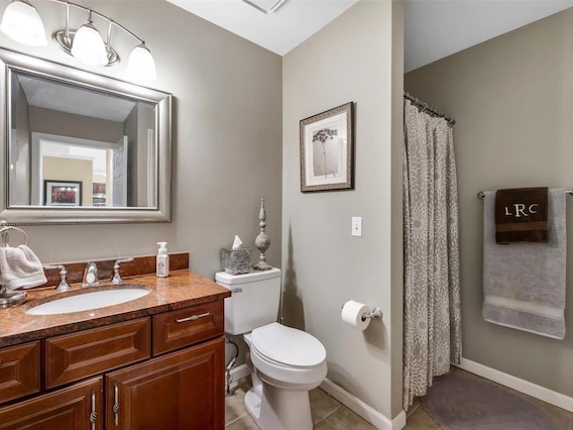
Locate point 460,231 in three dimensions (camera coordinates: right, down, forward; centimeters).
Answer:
(139, 13, 224)

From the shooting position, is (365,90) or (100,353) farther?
(365,90)

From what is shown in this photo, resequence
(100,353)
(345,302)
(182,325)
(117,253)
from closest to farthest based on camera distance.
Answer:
(100,353), (182,325), (117,253), (345,302)

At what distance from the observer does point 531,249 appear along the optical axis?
6.09 ft

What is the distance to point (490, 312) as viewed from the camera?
200cm

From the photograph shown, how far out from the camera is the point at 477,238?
85.0 inches

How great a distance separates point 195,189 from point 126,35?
3.00ft

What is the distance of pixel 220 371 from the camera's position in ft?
4.04

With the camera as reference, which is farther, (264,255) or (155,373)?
(264,255)

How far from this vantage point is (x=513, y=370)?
1975mm

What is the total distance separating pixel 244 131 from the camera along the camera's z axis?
1.96 metres

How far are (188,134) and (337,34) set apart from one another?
116 centimetres

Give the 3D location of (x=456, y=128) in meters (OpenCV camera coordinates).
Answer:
(1.37, -0.70, 2.26)

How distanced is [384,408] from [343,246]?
0.92 metres

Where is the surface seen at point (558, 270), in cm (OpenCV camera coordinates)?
(168, 34, 175)

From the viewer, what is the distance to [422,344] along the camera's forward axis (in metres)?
1.70

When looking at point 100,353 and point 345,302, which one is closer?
point 100,353

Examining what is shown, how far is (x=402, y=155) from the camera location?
1570 millimetres

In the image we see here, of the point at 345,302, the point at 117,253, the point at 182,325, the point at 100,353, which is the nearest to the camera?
the point at 100,353

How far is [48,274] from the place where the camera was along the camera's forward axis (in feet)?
4.02

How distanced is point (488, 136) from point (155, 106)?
233 cm

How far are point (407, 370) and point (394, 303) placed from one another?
42cm

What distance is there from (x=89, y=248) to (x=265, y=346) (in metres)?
1.06
